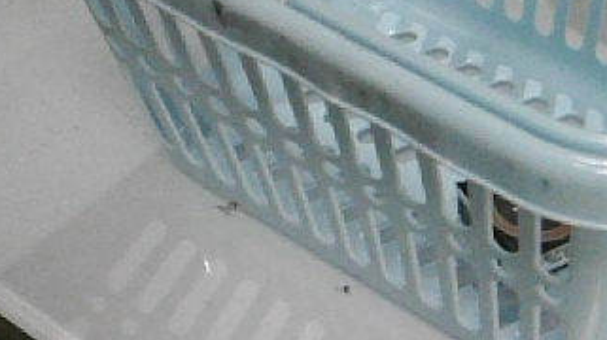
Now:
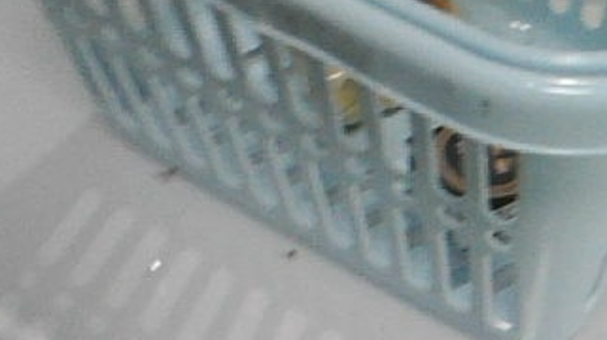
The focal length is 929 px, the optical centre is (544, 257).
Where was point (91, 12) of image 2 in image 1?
[164, 63]
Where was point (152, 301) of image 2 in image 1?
[212, 332]
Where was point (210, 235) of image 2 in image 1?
[268, 268]
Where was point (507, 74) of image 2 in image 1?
[566, 156]
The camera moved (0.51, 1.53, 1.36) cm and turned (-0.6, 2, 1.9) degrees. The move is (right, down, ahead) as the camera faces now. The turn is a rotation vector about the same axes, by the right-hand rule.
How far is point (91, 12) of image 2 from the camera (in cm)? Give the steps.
Match in image 1: (164, 63)
Lens distortion: small
Corrected for the turn = (164, 63) rotated by (0.6, -2, -1.9) degrees = (118, 63)
Disparity in y = 63 - 12 = 51 px
Pixels from centre = 63 - 257 = -194 px
Depth = (focal length * move down - pixels from centre * move ahead) / disparity = (929 * 1.53 - (-194) * 1.36) / 51 = (1421.37 - (-263.84)) / 51 = 1685.21 / 51 = 33.0 cm
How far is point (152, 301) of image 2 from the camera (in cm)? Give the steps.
Match in image 1: (212, 332)
Lens distortion: small
Corrected for the turn = (212, 332) rotated by (0.6, -2, -1.9) degrees = (178, 335)
Disparity in y = 335 - 301 = 34 px
Pixels from centre = 335 - 257 = 78 px
Depth = (focal length * move down - pixels from centre * move ahead) / disparity = (929 * 1.53 - 78 * 1.36) / 34 = (1421.37 - 106.08) / 34 = 1315.29 / 34 = 38.7 cm
